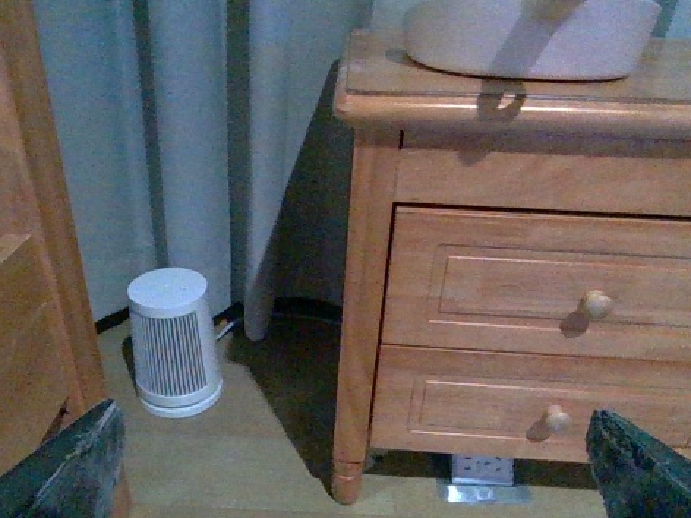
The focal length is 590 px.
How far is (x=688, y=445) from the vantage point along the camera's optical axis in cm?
60.5

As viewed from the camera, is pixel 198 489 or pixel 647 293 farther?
pixel 198 489

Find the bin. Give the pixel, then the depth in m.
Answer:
(176, 341), 0.784 m

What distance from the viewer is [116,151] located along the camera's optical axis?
2.701 feet

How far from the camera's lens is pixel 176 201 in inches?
32.46

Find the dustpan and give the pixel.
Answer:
[532,29]

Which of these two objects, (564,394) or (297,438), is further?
(297,438)

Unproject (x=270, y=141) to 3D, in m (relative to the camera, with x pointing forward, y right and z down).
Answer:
(0.792, -0.102, -0.157)

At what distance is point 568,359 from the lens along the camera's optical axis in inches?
22.03

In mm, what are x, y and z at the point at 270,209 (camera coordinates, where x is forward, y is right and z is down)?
(841, -109, -69)

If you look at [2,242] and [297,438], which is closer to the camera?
[2,242]

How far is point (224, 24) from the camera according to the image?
2.531 feet

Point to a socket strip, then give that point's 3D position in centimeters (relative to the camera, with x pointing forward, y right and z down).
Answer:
(482, 474), at (73.1, 17.3, 27.3)

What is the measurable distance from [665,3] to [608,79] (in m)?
0.34

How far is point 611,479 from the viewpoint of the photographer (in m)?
0.09

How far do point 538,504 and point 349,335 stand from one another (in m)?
0.36

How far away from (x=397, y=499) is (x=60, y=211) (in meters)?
0.50

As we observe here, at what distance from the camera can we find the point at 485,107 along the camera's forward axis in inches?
17.26

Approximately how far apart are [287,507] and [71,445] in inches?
26.10

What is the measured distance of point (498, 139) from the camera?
0.46 metres
